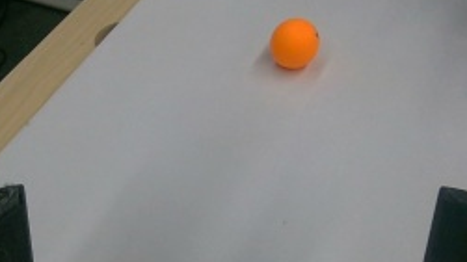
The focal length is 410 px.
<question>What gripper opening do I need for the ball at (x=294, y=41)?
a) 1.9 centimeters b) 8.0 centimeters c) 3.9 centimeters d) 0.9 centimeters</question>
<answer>c) 3.9 centimeters</answer>
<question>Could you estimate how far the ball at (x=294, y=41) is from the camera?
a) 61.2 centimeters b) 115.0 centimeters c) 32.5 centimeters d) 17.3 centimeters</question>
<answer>c) 32.5 centimeters</answer>
